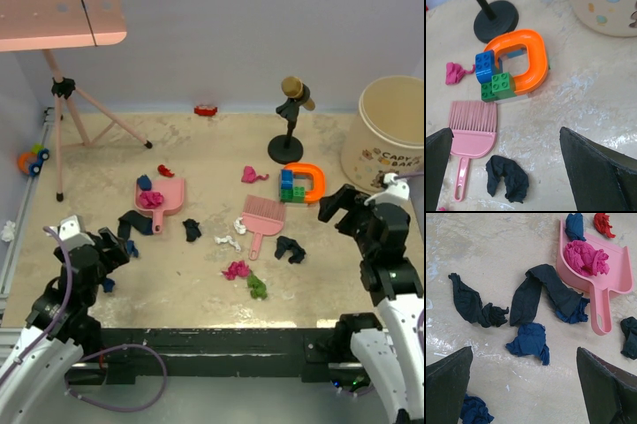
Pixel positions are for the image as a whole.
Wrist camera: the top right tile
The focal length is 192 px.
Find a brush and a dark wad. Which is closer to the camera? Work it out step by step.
Brush: at (472, 131), depth ≈ 37.4 cm
Dark wad: at (507, 177), depth ≈ 31.1 cm
Comparison: 31.1 < 37.4
Answer: dark wad
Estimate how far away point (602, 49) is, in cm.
33.0
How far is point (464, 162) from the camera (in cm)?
36.8
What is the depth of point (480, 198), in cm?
33.7
